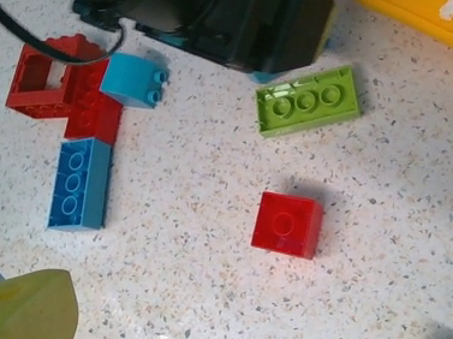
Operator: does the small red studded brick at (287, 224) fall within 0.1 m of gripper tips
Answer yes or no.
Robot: no
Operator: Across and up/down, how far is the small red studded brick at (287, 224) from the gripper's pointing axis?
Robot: 0.015 m to the right and 0.095 m down
